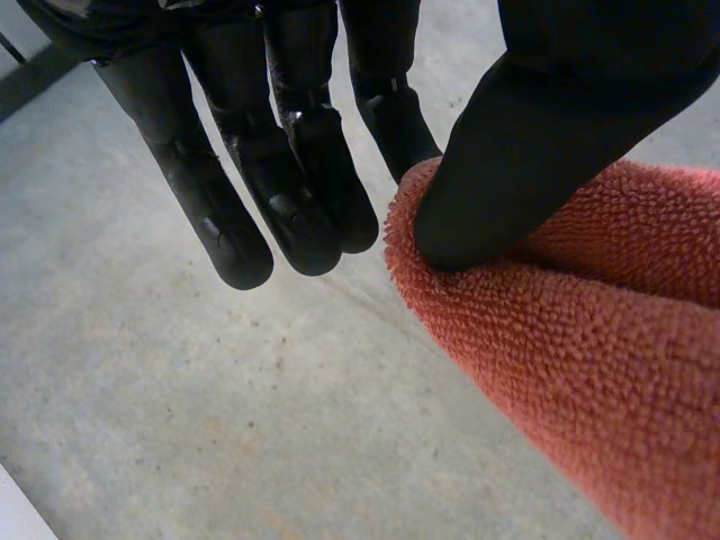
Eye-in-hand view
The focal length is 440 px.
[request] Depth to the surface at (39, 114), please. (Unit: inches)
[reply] Approx. 40.4 in
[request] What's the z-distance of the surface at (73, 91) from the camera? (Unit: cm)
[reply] Approx. 104.4 cm
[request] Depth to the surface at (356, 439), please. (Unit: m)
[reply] Approx. 0.662 m
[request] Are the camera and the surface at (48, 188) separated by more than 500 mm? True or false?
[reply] True
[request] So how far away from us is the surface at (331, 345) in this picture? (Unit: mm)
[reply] Approx. 727 mm
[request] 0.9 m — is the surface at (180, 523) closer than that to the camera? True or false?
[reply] True
